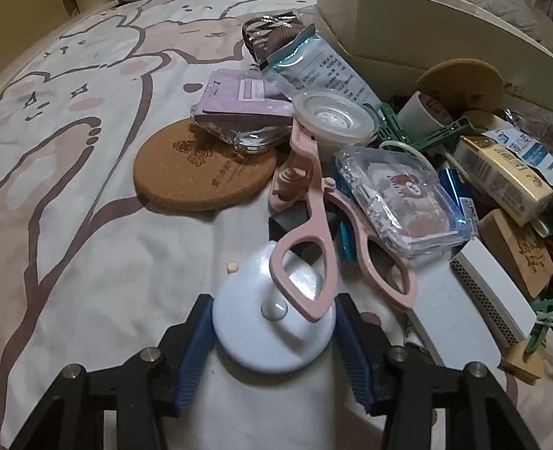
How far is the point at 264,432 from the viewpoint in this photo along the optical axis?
0.313 ft

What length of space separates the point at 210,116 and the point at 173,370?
5.64 inches

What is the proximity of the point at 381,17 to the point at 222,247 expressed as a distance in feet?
0.711

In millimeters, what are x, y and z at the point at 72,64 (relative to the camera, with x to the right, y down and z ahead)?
(-333, -266, 308)

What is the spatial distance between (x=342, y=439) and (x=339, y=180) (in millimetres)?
130

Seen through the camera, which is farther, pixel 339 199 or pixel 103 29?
pixel 103 29

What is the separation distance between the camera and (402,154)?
0.171m

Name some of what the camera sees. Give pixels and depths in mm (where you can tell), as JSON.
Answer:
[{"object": "pink eyelash curler", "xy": [310, 237], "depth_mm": 116}, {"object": "clear plastic case", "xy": [401, 200]}, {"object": "round white disc", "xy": [270, 326], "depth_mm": 103}, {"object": "cork coaster", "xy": [201, 166], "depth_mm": 166}]

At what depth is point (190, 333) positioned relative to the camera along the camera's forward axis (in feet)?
0.288

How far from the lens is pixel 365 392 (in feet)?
0.221

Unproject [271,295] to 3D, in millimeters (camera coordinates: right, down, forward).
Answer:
(-2, 29, 110)

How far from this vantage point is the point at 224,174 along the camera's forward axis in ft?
0.533

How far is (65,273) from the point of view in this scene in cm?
12.2

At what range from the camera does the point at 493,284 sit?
10.9 cm

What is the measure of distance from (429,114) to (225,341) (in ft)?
0.670

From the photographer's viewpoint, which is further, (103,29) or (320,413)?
(103,29)

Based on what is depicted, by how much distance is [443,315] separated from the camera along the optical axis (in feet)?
0.378

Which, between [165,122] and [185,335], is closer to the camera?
[185,335]
